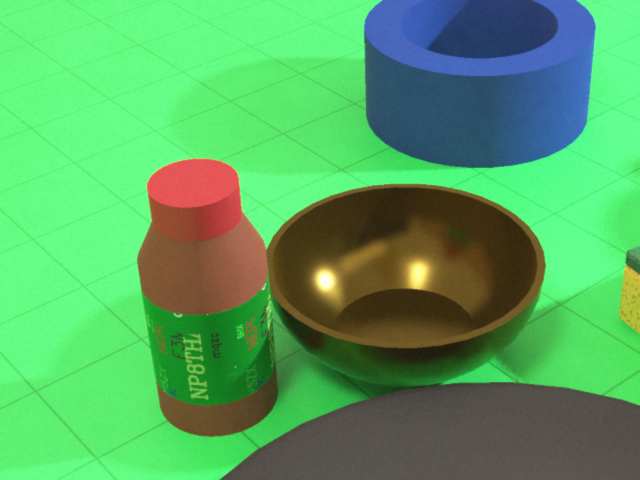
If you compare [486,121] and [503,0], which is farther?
[503,0]

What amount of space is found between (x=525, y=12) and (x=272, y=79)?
138 mm

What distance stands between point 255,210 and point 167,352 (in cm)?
14.7

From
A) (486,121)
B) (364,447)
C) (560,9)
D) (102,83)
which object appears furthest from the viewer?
(102,83)

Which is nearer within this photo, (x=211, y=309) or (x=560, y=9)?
(x=211, y=309)

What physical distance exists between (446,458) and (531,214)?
169mm

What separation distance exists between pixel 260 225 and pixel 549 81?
0.146 metres

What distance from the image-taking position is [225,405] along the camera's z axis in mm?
420

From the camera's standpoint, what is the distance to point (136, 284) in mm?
504

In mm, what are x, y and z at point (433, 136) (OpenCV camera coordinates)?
(53, -48, 565)

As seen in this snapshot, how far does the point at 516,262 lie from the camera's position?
462 millimetres

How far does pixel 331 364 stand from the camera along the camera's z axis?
42.5 centimetres

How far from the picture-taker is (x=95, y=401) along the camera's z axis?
0.446 meters

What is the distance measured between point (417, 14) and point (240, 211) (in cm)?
25.0

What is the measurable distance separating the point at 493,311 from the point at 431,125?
0.128 meters

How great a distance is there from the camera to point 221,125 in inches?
24.10

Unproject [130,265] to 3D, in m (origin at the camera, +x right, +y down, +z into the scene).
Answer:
(-0.081, 0.011, 0.516)

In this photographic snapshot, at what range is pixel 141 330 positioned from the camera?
18.85 inches

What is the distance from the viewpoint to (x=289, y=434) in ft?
1.290

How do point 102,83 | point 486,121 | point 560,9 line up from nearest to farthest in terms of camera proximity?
point 486,121 → point 560,9 → point 102,83

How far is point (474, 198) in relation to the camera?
0.475 metres

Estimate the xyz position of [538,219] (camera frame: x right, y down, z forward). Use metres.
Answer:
(0.096, -0.009, 0.531)

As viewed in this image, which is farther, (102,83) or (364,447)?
(102,83)
